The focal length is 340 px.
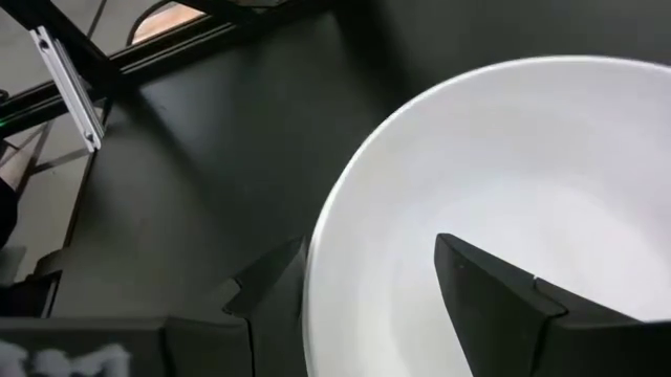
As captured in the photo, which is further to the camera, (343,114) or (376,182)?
(343,114)

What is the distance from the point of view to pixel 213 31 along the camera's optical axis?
450 millimetres

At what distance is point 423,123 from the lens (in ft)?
0.394

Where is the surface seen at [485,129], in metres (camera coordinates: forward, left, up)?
(0.127, -0.056, 0.023)

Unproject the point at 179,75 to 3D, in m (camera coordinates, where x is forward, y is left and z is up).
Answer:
(0.441, 0.205, 0.150)

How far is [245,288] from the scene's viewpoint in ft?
0.227

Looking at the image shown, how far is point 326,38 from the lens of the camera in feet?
1.289

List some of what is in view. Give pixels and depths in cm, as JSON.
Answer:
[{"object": "top white bowl", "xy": [503, 157], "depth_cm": 13.3}]

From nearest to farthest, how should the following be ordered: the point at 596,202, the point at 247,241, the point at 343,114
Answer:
the point at 596,202 → the point at 247,241 → the point at 343,114

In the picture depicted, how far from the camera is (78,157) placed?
0.413 metres

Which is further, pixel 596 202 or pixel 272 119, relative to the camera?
pixel 272 119

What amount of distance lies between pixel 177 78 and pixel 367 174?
1.366 feet

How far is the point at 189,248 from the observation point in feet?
0.966

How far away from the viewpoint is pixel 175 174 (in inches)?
13.66

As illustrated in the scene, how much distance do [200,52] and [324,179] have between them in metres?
0.295

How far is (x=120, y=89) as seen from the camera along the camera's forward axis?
1.531 feet

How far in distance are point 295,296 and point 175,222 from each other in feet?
0.867

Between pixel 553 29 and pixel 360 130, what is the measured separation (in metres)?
0.196
